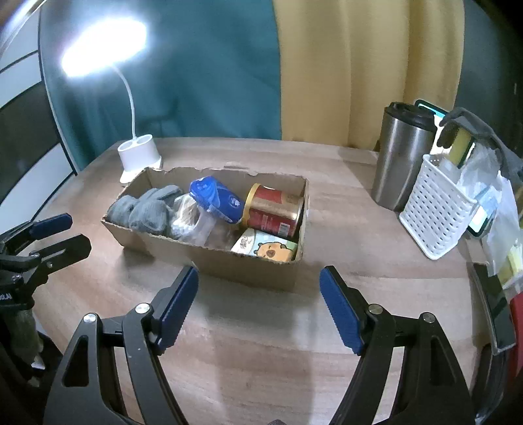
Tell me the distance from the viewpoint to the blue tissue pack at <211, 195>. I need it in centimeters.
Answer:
23 centimeters.
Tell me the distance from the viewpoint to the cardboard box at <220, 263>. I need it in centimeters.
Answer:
19 centimeters.
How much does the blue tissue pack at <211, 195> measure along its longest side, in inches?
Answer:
Maybe 3 inches.
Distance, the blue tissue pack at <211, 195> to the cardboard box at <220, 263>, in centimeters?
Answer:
8 centimeters or so.
